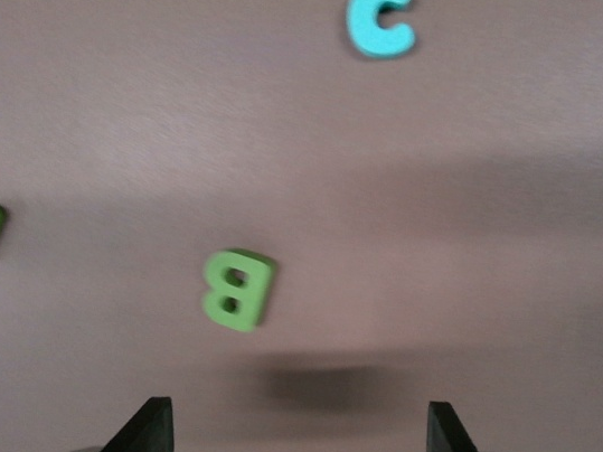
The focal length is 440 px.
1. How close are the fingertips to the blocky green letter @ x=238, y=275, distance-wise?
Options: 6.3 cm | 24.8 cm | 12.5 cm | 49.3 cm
6.3 cm
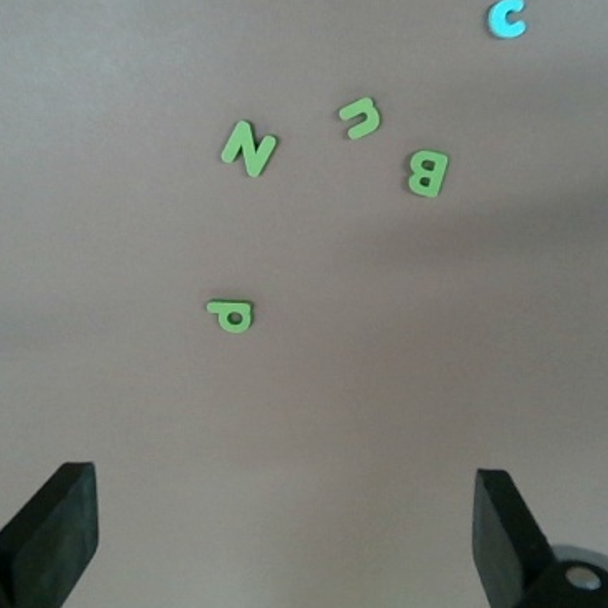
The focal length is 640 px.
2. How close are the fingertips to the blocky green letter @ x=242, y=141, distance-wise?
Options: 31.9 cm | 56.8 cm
31.9 cm
